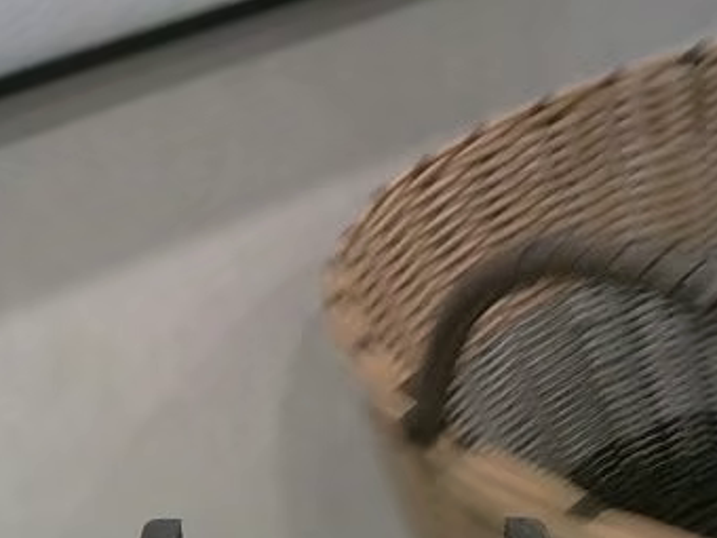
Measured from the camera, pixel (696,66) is forty-six centimetres away.
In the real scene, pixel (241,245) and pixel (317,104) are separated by ten centimetres, point to point.
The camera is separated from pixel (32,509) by fifty centimetres.
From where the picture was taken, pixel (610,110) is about forty-eight centimetres away.
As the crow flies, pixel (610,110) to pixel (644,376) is seventeen centimetres.
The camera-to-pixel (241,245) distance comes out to fifty-two centimetres.
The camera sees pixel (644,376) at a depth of fifty-four centimetres.
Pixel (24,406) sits forty-eight centimetres from the camera.
